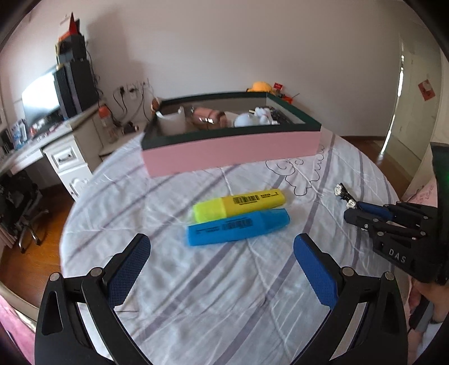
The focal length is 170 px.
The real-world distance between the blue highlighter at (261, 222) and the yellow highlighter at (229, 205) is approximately 37 mm.
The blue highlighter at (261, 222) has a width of 24 mm.
